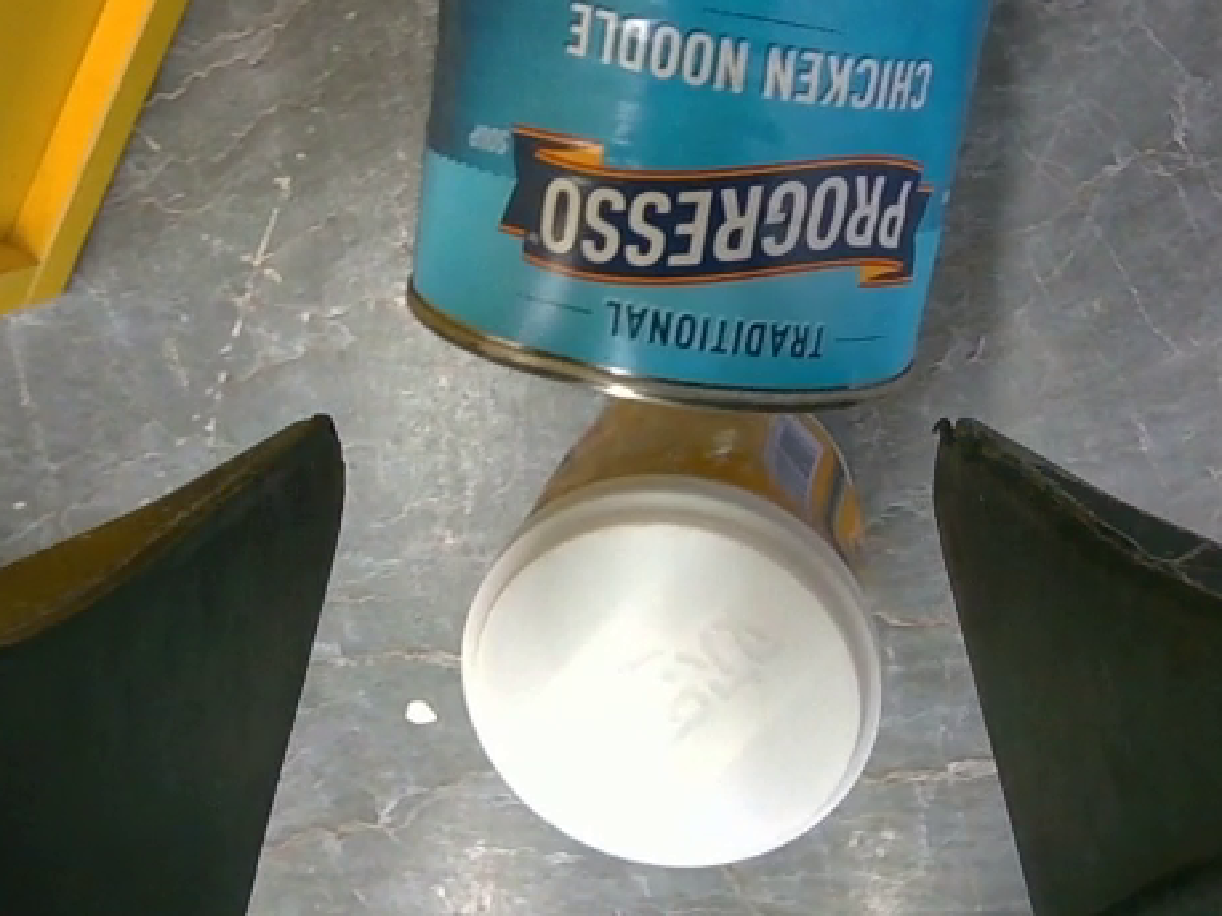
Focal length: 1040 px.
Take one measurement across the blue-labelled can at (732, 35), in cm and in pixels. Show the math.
Actual size ~ 7.4 cm
Endpoints: (443, 5), (975, 61)
Size in pixels = sqrt((975 - 443)**2 + (61 - 5)**2) = 535 px
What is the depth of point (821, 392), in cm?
14.3
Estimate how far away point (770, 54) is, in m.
0.127
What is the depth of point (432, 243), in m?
0.152
